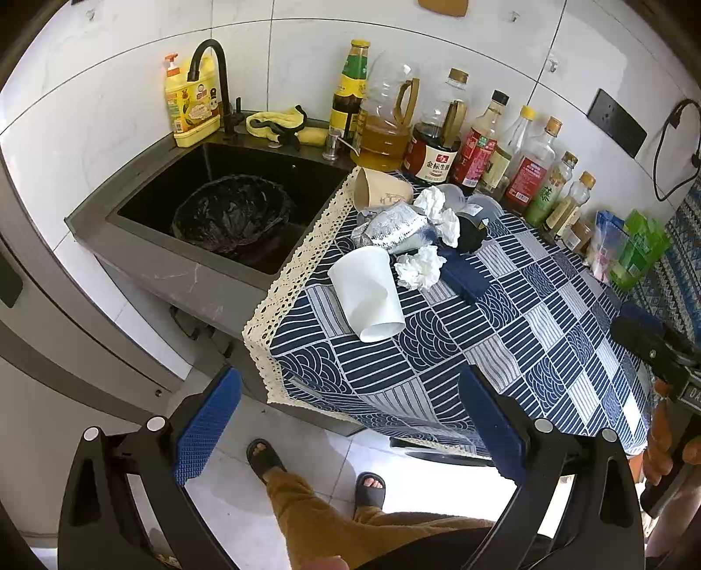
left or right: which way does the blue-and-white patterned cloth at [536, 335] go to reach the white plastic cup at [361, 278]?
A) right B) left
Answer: B
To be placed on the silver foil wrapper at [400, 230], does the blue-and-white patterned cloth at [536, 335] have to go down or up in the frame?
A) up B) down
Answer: A
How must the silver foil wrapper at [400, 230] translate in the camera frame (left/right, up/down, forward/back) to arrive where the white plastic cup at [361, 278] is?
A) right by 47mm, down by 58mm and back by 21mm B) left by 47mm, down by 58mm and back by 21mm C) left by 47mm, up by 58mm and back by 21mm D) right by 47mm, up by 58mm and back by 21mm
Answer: B
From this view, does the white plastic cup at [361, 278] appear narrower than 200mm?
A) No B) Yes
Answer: B
